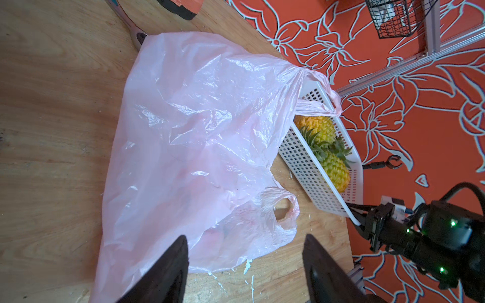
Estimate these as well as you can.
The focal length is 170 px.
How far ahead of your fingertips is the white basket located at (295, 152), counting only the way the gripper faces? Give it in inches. 11.3 inches
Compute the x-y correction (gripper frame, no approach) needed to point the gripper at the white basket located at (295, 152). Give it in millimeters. 118 millimeters right; 103 millimeters down
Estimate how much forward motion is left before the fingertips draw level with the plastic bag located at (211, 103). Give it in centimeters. 20.0 centimeters
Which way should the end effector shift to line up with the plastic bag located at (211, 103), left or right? Left
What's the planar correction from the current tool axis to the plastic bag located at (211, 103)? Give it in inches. 2.1 inches left; 1.0 inches up
